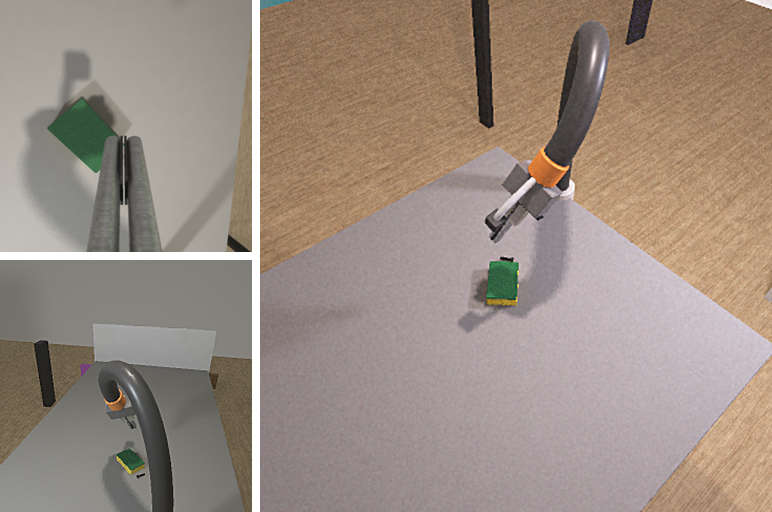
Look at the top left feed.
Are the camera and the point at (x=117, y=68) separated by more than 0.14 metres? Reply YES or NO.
YES
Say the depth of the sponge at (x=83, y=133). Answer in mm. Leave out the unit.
233
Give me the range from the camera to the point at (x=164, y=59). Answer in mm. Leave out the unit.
311
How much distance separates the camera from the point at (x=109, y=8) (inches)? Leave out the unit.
10.3
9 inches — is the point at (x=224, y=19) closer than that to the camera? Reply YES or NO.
NO
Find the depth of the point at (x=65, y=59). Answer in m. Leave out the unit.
0.244
